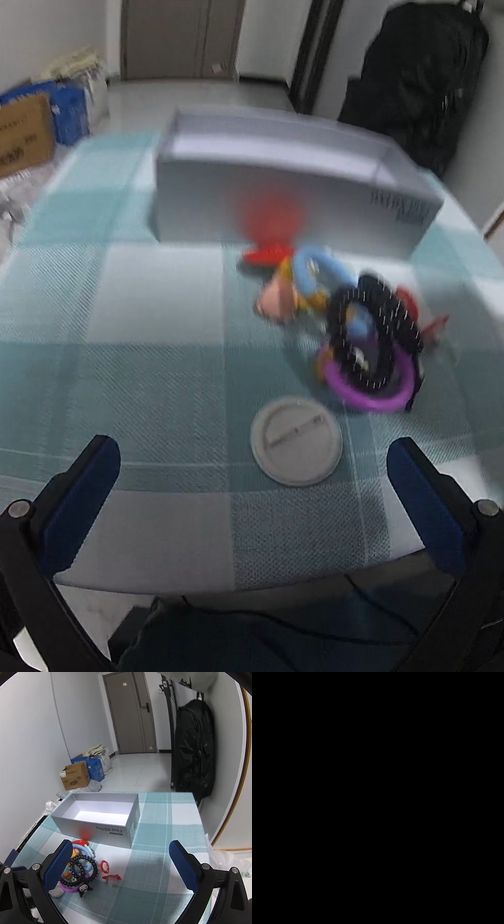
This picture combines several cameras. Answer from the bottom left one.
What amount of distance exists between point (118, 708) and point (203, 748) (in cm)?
235.7

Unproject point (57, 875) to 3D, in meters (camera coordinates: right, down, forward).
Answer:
(-0.050, 0.056, 0.063)

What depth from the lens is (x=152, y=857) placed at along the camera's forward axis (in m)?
0.186

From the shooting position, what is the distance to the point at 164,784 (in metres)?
1.223

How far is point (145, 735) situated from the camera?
217.6 cm

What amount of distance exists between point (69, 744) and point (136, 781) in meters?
0.929

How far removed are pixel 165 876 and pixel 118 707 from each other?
2.665 m

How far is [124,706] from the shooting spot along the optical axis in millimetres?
1893

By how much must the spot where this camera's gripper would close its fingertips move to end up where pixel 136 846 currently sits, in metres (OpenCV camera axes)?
(0.023, 0.046, 0.086)

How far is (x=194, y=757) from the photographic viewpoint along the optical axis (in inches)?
14.37

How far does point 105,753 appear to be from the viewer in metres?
1.524

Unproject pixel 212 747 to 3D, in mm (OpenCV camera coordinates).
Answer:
(315, -190, 320)

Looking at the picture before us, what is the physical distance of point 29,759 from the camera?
0.757m

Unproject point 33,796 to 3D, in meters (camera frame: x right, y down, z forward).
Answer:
(-0.825, -0.033, 0.837)

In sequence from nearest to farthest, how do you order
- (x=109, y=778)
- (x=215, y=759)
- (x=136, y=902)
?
1. (x=136, y=902)
2. (x=215, y=759)
3. (x=109, y=778)

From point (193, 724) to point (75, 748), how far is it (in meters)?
1.418

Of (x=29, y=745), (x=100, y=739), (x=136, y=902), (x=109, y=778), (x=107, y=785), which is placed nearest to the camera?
(x=136, y=902)

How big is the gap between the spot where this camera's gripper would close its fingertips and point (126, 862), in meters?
0.089

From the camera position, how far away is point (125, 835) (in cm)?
18.8

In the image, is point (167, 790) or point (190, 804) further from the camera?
point (167, 790)

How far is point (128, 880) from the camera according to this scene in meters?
0.157

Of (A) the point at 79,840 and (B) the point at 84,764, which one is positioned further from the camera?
(B) the point at 84,764

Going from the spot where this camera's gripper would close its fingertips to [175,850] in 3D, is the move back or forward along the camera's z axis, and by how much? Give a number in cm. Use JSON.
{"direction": "back", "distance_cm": 3.8}

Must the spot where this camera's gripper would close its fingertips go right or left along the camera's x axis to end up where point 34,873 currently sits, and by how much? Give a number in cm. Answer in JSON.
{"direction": "left", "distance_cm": 5.3}

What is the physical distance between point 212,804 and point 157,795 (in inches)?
11.39

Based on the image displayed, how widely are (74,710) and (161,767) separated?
4.802 ft
